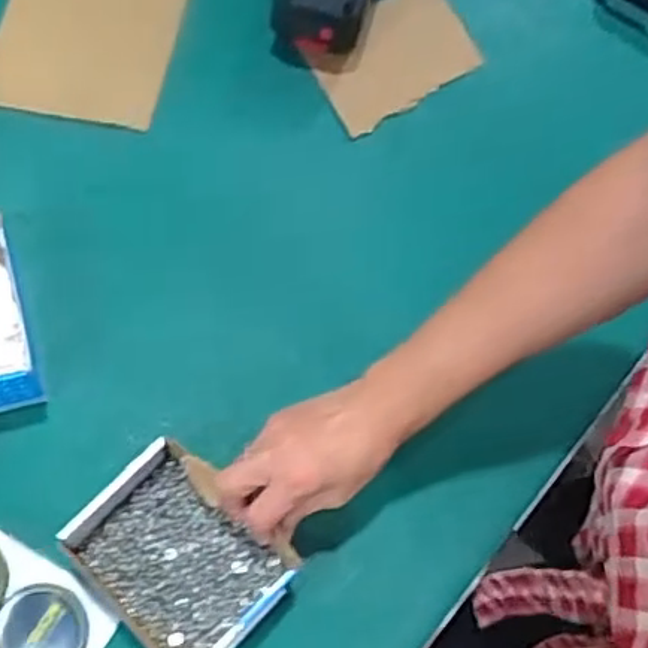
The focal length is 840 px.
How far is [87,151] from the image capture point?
71.9cm

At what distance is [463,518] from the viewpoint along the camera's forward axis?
645 mm

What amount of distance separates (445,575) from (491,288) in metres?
0.242

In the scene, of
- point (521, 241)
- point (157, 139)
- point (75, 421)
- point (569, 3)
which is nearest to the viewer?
point (521, 241)

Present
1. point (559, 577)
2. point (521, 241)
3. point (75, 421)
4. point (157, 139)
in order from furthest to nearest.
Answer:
point (157, 139) > point (75, 421) > point (559, 577) > point (521, 241)

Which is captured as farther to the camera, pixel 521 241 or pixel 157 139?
pixel 157 139

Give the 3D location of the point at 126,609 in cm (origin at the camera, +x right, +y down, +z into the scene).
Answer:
(-13.7, 19.9, 55.8)

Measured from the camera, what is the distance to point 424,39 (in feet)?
2.815

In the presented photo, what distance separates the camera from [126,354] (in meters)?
0.691

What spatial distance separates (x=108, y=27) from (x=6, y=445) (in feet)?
1.266

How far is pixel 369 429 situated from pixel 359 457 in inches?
0.74

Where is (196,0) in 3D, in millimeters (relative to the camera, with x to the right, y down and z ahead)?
(-116, -283, 779)

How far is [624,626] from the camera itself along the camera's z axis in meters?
0.309

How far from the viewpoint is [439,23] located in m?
0.847

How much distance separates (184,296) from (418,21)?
34.4 cm

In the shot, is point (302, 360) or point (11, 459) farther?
point (302, 360)

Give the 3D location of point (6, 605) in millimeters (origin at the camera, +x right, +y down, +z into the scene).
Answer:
(-228, 203, 568)

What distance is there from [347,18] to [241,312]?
0.247 m

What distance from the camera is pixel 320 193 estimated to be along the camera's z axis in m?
0.738

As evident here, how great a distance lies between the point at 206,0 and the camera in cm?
78.1

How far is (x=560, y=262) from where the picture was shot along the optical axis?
493 millimetres

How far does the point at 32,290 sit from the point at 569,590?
0.445 meters
